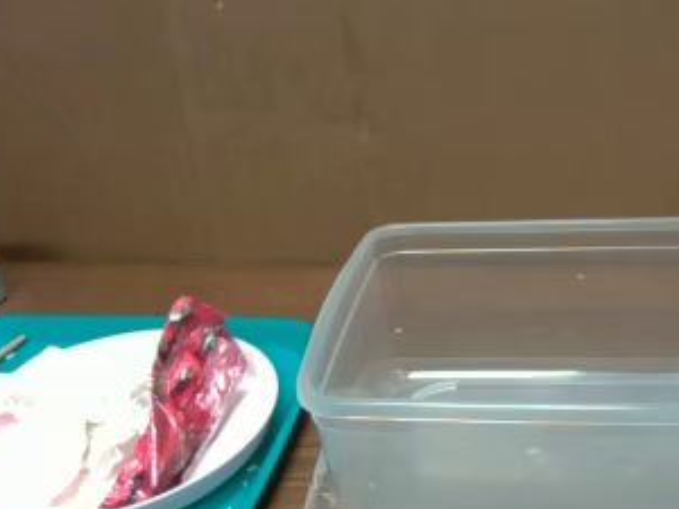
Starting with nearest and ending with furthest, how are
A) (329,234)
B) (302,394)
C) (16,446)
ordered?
(302,394) < (16,446) < (329,234)

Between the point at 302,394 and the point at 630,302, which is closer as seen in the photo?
the point at 302,394

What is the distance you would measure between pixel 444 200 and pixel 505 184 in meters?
0.053

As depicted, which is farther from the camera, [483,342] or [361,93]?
[361,93]

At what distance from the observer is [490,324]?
0.429m

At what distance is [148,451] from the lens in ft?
1.296

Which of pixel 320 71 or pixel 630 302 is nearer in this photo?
pixel 630 302

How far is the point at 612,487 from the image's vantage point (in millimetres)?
262

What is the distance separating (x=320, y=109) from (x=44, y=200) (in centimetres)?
28.4

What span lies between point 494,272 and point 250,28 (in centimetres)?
30.2

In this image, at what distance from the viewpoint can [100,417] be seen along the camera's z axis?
1.501 feet

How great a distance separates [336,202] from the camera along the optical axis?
2.089 feet

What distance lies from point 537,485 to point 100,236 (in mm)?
545

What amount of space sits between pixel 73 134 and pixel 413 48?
0.311m

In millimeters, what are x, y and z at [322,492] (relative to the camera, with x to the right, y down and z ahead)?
(-8, 121, 371)

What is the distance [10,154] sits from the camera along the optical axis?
0.705 metres

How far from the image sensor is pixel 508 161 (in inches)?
22.93

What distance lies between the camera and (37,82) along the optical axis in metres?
0.667

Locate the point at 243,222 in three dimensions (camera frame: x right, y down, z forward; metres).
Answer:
(-0.082, -0.027, 0.669)

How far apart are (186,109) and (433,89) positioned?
0.208 meters

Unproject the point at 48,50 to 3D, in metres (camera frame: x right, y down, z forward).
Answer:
(-0.237, -0.168, 0.652)

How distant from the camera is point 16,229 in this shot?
0.739 meters

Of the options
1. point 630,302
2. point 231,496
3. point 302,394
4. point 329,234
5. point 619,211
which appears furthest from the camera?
point 329,234
